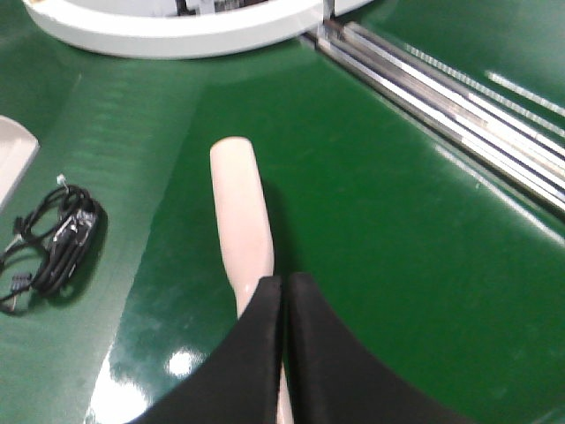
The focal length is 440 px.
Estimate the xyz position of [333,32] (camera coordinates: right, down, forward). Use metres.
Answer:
(0.070, -0.226, 0.600)

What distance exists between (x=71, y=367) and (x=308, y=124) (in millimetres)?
316

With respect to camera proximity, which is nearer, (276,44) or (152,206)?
(152,206)

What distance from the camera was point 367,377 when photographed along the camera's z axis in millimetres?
70

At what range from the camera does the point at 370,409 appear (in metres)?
0.060

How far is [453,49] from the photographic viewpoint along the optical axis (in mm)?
568

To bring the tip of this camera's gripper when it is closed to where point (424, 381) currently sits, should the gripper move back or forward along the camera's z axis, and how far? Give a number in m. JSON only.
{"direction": "forward", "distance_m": 0.181}

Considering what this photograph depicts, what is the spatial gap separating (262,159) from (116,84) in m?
0.226

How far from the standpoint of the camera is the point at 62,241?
370 mm

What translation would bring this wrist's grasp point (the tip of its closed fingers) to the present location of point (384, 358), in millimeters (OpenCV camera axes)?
(73, 85, 192)

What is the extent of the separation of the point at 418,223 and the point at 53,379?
312 millimetres

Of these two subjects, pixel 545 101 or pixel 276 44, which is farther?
pixel 276 44

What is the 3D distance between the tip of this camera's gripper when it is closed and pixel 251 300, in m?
0.024

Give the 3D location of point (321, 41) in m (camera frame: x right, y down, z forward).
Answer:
(0.053, -0.208, 0.585)

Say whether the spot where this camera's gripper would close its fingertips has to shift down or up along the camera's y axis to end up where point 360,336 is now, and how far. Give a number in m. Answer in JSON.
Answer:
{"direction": "down", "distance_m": 0.074}

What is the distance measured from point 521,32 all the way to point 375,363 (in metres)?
0.642

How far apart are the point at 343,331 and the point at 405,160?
0.375 m

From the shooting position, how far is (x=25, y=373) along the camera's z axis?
0.316 m

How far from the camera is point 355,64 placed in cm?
54.9

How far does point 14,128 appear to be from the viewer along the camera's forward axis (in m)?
0.468

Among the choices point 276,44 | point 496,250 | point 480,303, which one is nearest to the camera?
point 480,303

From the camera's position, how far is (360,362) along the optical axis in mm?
75

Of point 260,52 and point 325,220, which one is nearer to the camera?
point 325,220

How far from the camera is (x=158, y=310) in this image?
34.3 centimetres

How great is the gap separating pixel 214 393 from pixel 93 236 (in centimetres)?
35.6

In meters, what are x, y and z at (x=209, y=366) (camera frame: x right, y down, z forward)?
(-0.013, 0.029, 0.075)

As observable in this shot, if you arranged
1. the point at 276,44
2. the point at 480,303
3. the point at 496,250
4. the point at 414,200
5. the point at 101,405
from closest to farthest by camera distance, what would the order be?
the point at 101,405, the point at 480,303, the point at 496,250, the point at 414,200, the point at 276,44
